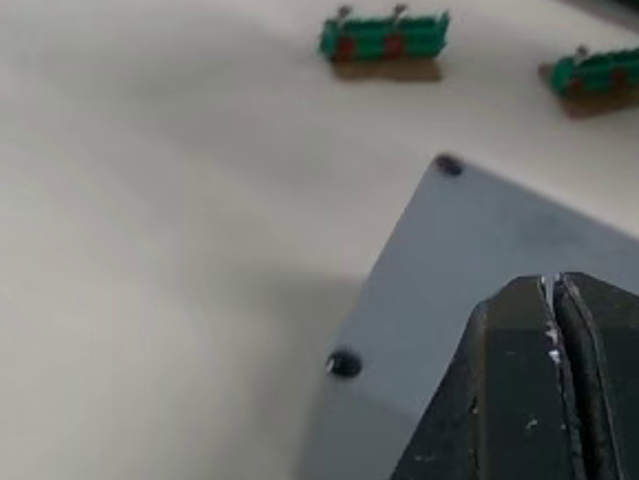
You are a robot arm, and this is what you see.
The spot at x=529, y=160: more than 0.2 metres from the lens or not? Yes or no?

yes

